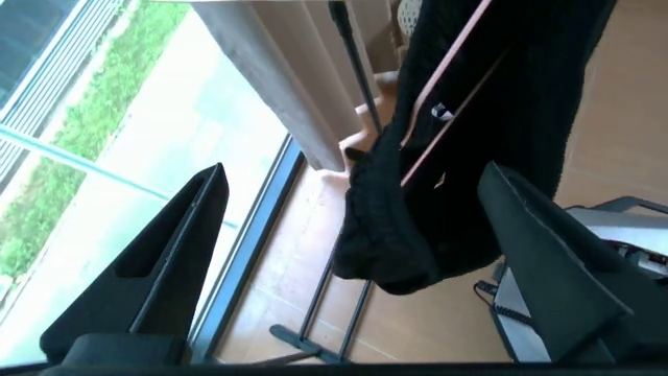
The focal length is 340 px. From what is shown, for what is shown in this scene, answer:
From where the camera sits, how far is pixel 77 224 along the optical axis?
2.888 ft

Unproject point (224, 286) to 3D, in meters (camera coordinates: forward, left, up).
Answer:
(1.334, 0.424, -0.394)

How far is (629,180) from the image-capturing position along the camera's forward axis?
113.7 centimetres

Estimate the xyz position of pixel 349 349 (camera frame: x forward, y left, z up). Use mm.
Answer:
(1161, -58, -559)

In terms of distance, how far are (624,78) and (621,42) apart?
16.4 centimetres

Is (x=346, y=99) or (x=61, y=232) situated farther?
(x=346, y=99)

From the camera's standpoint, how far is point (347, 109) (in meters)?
1.247

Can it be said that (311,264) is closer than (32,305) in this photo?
No

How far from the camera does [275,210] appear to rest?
4.609 ft

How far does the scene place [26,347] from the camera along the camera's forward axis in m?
0.841

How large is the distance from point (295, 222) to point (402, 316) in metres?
0.541

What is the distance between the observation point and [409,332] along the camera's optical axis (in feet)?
3.697

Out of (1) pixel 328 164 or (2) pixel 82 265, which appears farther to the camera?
(1) pixel 328 164

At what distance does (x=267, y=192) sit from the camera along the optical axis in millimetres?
1434

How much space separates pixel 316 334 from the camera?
1.209 meters

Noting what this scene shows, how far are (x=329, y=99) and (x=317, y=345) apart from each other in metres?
0.854

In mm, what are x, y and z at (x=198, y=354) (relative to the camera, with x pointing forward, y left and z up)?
(1257, 499, -628)

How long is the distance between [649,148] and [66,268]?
1832 millimetres

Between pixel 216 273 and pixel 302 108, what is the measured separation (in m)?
0.782

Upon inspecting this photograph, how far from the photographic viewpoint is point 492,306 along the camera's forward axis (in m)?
1.002

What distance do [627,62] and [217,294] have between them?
5.868 ft
